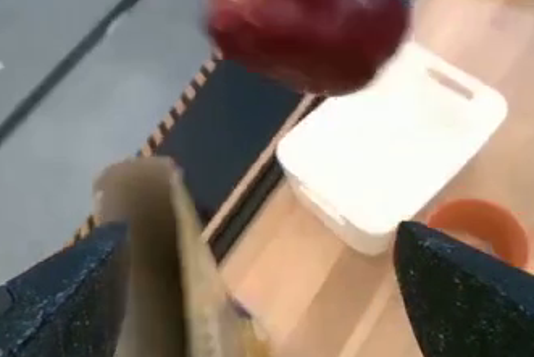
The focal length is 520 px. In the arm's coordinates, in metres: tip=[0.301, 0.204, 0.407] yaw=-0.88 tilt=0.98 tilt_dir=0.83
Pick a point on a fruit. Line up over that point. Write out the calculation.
Fruit: at (307, 7)
Where the gripper would land: below the image
Error right in the image ≈ 0.019 m
Error up in the image ≈ 0.112 m
Image right, in the arm's axes = (cos(yaw), sin(yaw)) = (cos(-0.88), sin(-0.88)) = (0.637, -0.771)
Image up, in the arm's axes = (-sin(yaw), cos(yaw)) = (0.771, 0.637)
Move = error right × image right + error up × image up = 0.019 × (0.637, -0.771) + 0.112 × (0.771, 0.637) = (0.098, 0.057) m
New position = tip + move = (0.301, 0.204) + (0.098, 0.057) = (0.399, 0.261) m
Length of the move = √(0.098² + 0.057²) = 0.113 m
Lined up before the move (within 0.02 m)? 0.113 ≥ 0.02, so no
